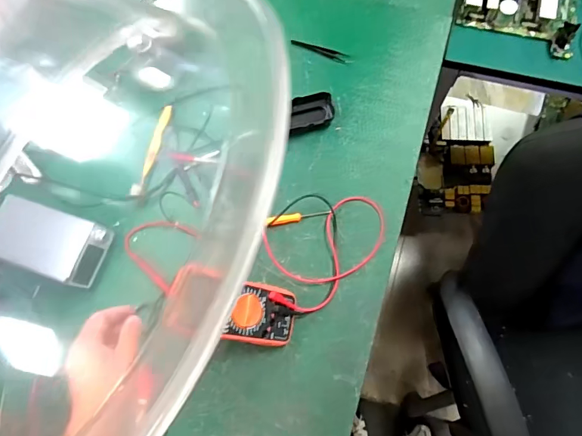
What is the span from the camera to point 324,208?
645 mm

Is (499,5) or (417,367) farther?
(417,367)

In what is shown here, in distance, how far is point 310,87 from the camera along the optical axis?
2.392 feet

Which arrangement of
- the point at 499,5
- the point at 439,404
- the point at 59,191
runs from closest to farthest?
the point at 59,191
the point at 499,5
the point at 439,404

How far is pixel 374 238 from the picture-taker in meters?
0.64

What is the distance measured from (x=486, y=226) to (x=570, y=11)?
0.42 metres

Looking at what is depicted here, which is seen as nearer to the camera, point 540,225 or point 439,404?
point 540,225

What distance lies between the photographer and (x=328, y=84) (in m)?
0.72

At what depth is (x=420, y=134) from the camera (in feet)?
2.20

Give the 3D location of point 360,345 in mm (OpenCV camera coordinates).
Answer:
(99, 181, 593)

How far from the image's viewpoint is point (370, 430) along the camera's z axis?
49.04 inches

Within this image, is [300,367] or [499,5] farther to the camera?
[499,5]

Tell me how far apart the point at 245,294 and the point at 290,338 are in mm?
106

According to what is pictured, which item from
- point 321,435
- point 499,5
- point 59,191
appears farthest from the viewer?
point 499,5

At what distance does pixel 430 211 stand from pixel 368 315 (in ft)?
2.25

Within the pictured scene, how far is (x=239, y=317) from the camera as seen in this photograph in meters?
0.55

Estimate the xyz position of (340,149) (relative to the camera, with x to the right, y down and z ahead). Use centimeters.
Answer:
(8.2, -11.2, 68.8)

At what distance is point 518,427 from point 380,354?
723mm

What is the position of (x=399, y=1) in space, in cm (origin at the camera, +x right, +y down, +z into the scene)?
(19.6, -39.2, 75.4)

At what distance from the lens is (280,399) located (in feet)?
1.93

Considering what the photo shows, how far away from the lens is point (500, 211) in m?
0.61

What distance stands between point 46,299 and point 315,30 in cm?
63.1

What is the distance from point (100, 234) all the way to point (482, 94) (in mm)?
1398
